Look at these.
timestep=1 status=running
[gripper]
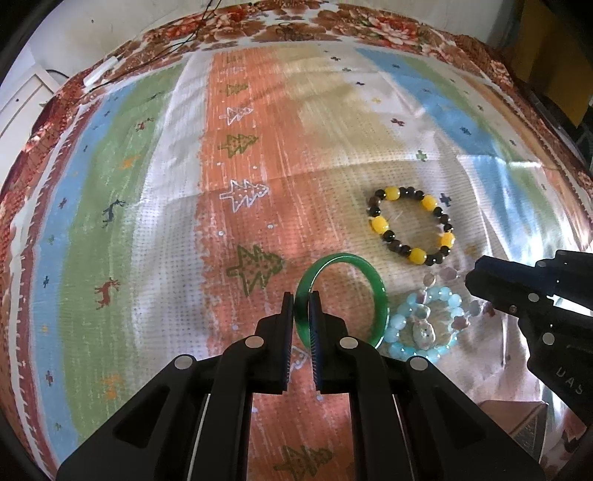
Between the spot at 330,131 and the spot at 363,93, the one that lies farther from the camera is the spot at 363,93.
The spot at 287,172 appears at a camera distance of 7.8 in.
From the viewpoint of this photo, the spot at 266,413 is 4.6 in away.
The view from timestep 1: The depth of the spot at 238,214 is 7.0 in.
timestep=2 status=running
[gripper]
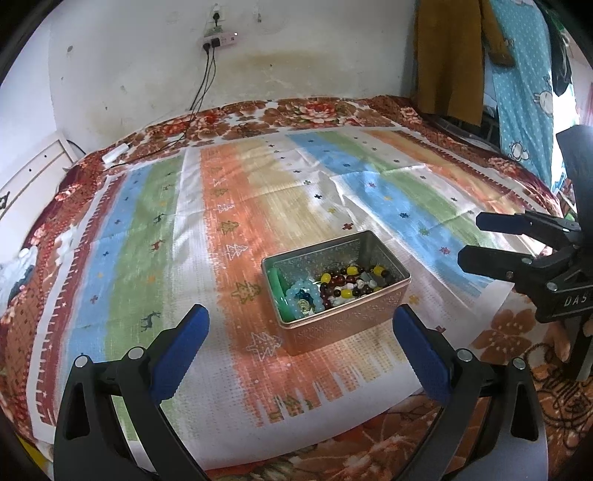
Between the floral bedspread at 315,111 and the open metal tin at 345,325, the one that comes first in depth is the open metal tin.
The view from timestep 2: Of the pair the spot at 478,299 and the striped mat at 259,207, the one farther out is the striped mat at 259,207.
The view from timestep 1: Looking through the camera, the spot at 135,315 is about 5.3 in away.
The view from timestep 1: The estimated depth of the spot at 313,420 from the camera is 4.5 in.
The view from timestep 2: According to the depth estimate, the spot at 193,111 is 34.8 in from the camera.
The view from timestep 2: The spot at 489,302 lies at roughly 9.1 in from the camera.
